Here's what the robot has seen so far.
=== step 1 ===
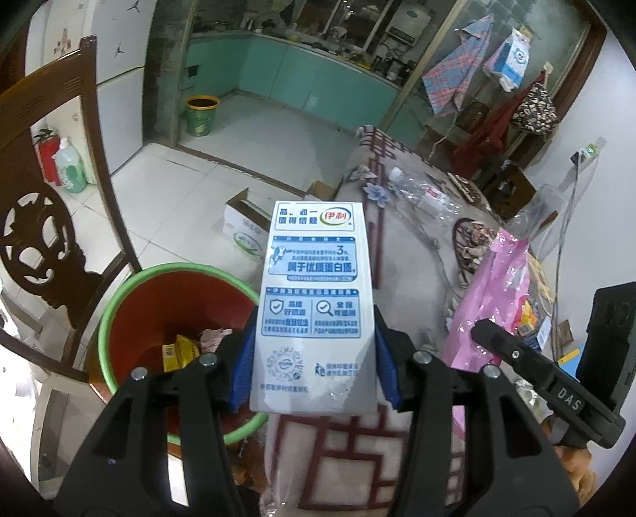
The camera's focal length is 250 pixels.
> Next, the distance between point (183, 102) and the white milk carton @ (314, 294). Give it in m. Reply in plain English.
The real-world distance between point (183, 102) and the white milk carton @ (314, 294) is approximately 2.00 metres.
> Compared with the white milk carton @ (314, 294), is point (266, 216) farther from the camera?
Yes
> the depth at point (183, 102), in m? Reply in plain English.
Seen from the camera, point (183, 102) lies at a depth of 1.40 metres.
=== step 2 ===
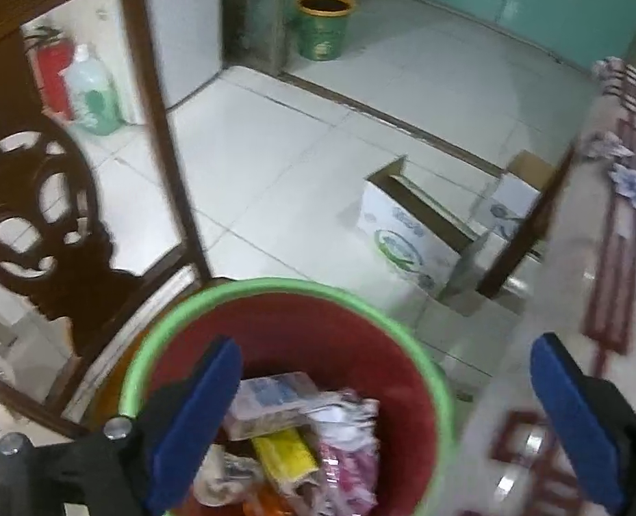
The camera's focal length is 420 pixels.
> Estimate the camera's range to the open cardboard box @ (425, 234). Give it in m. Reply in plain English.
From the viewpoint of this photo, the open cardboard box @ (425, 234) is 1.03 metres away.
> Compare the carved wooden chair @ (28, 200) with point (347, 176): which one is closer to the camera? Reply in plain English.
In the comparison between the carved wooden chair @ (28, 200) and point (347, 176), the closer to the camera is the carved wooden chair @ (28, 200).
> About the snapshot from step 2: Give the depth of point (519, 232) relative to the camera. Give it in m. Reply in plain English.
Point (519, 232) sits 0.94 metres from the camera.
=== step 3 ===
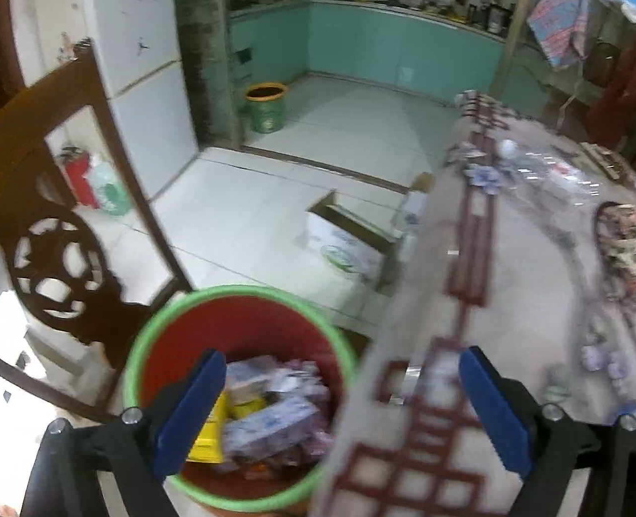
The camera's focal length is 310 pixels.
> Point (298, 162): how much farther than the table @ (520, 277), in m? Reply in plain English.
The difference in camera distance, point (298, 162) minus the table @ (520, 277), is 1.35 metres.
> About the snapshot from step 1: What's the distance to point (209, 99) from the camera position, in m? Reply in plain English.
The distance from the camera to point (209, 99) comes out to 1.52 metres.
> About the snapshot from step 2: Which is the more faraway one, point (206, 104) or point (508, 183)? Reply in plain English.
From the camera's viewpoint, the farther of point (206, 104) and point (508, 183) is point (206, 104).
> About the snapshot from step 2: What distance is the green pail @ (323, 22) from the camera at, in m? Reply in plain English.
From the lens, the green pail @ (323, 22) is about 1.62 metres away.
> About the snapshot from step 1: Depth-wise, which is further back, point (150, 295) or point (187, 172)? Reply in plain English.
When point (150, 295) and point (187, 172) are compared by camera distance, the farther is point (187, 172).
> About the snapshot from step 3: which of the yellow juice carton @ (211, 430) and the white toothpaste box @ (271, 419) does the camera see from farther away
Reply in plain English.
Of the yellow juice carton @ (211, 430) and the white toothpaste box @ (271, 419), the more remote from the camera is the white toothpaste box.
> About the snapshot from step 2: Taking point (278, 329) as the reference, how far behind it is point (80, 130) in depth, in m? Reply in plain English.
With point (278, 329) set to zero depth, point (80, 130) sits at 1.05 metres.
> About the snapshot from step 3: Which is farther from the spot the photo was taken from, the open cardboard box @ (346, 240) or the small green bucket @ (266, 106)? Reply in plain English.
Between the small green bucket @ (266, 106) and the open cardboard box @ (346, 240), the one that lies farther from the camera is the small green bucket.
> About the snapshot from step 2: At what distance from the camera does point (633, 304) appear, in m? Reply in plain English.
The range from the camera to point (633, 304) is 0.27 metres.
